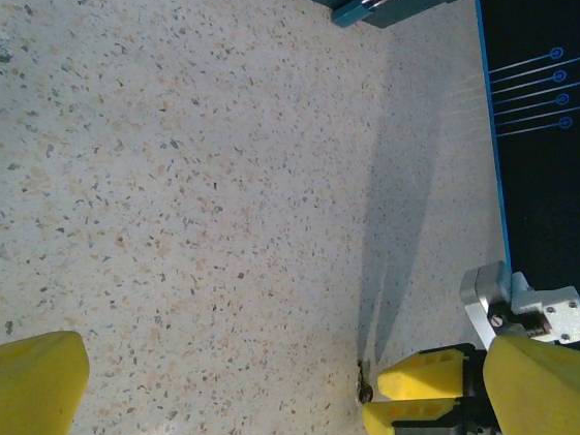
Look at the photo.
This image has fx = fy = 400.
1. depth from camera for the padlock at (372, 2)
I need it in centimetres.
28.5 cm, roughly.
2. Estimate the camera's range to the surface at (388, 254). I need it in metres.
Around 0.334 m.
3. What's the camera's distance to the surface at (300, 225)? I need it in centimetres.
It's 25.0 cm away.
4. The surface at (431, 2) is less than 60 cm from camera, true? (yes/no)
Yes
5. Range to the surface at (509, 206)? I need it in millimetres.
Looks like 675 mm.
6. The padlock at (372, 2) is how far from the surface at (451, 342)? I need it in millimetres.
Looks like 333 mm.
